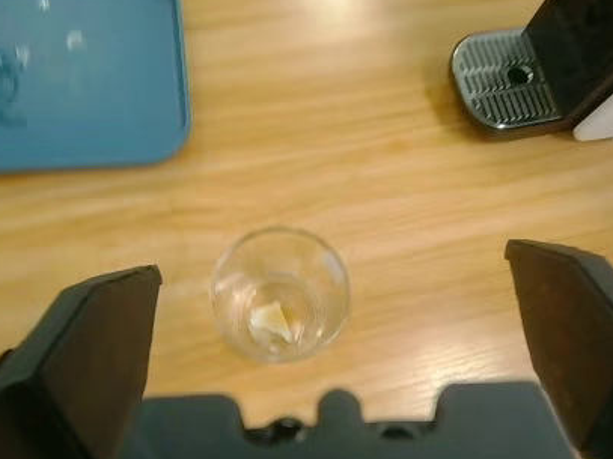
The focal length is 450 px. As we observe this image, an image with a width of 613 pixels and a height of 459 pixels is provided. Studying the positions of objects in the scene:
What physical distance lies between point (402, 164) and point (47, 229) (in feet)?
0.84

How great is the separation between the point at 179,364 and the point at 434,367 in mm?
174

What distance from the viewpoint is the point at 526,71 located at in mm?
365

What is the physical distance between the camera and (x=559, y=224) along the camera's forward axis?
13.82 inches

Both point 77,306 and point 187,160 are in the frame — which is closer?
point 77,306

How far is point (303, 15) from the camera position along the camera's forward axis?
39.3 cm

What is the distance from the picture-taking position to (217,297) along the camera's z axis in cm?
30.4

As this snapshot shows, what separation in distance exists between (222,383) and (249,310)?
0.05m

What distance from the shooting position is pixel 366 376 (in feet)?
0.97

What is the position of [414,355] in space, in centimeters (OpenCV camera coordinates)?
(7.7, 8.9, 30.3)

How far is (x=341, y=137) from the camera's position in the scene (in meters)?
0.36

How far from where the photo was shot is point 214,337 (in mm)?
295

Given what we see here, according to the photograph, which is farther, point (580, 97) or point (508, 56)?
point (508, 56)

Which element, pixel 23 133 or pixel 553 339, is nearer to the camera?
pixel 553 339

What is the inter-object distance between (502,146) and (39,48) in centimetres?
35.7

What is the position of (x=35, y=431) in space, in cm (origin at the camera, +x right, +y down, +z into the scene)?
(-4.6, 3.4, 7.3)

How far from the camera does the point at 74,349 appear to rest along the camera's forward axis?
82 millimetres
